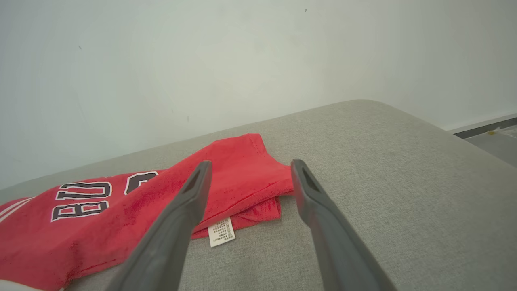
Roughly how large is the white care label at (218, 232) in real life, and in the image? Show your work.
True size ≈ 2.7 cm
Edges: (208, 236), (232, 228)
Size in pixels = sqrt((232 - 208)^2 + (236 - 228)^2) = 25 px
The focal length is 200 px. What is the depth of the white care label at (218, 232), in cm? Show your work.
Depth = focal length * true size / size in pixels = 200 * 2.7 / 25 = 21.6 cm
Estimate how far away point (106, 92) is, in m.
0.55
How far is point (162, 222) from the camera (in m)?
0.07
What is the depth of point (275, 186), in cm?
21.7
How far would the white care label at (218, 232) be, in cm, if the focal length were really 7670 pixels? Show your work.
Depth = focal length * true size / size in pixels = 7670 * 2.7 / 25 = 828.4 cm
